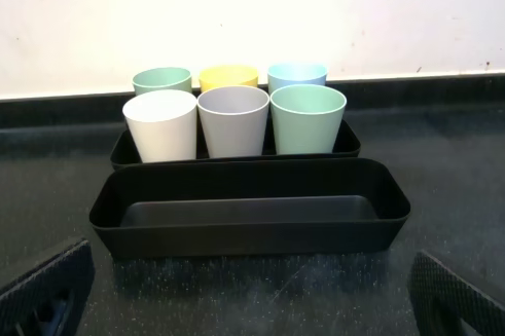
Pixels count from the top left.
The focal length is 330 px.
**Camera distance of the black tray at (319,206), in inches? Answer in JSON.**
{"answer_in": 13.0}

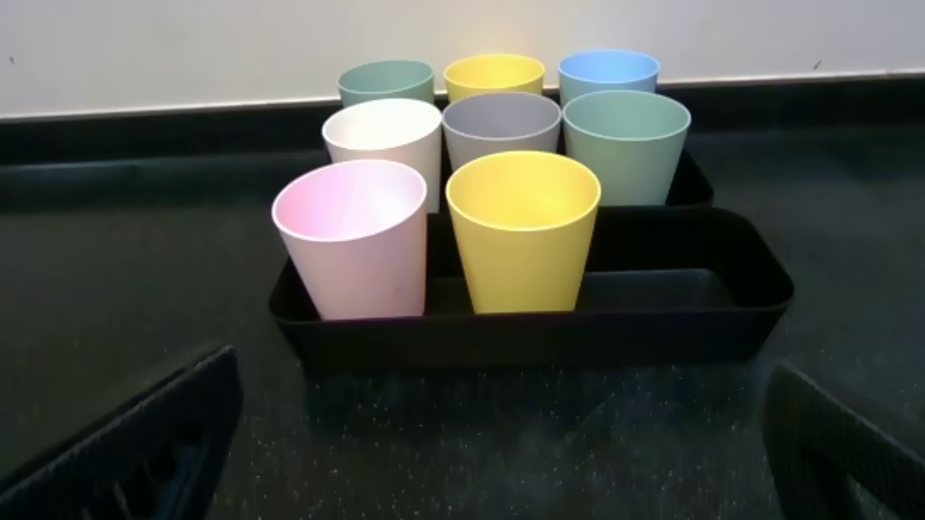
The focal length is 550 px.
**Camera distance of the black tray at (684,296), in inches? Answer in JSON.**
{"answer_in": 12.7}

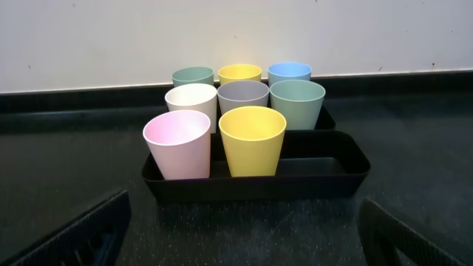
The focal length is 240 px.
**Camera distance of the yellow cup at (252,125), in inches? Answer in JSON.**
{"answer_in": 12.0}

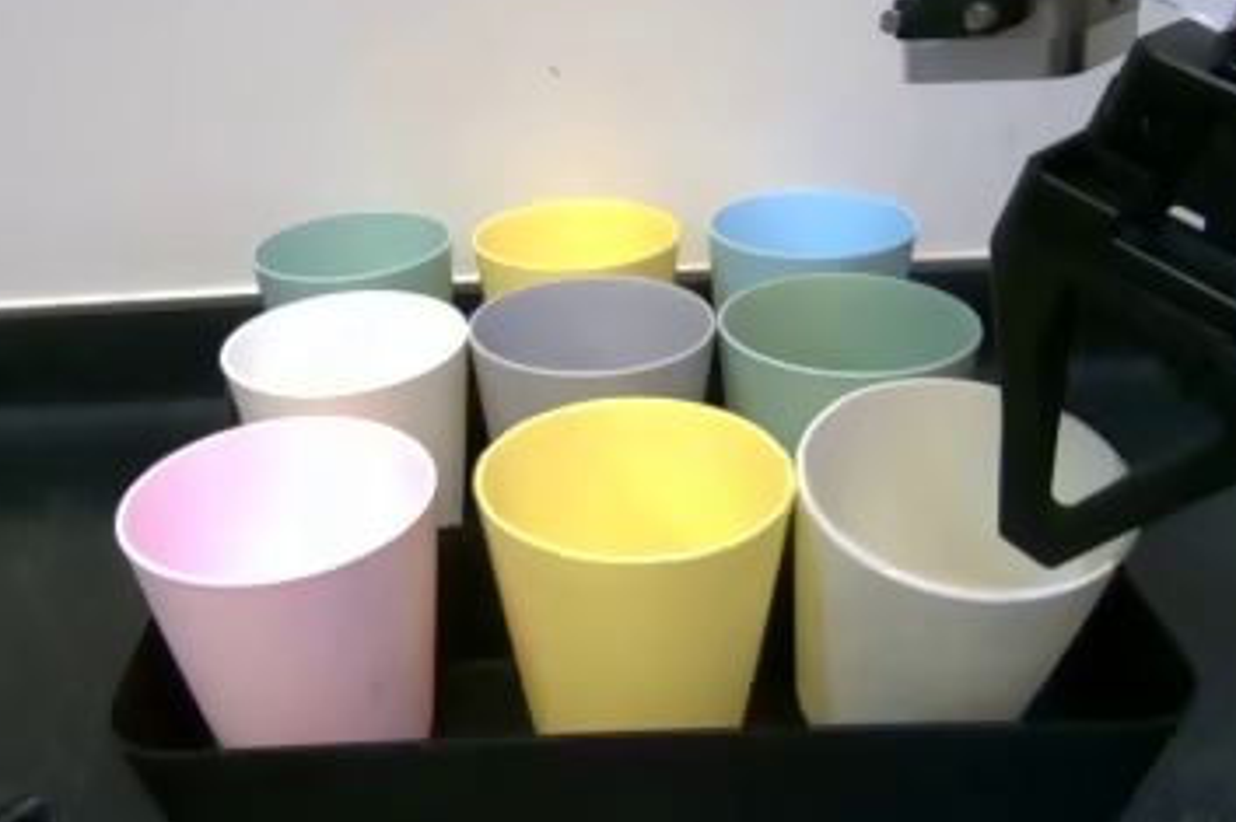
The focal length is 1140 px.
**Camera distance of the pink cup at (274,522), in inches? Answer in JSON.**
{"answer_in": 11.3}

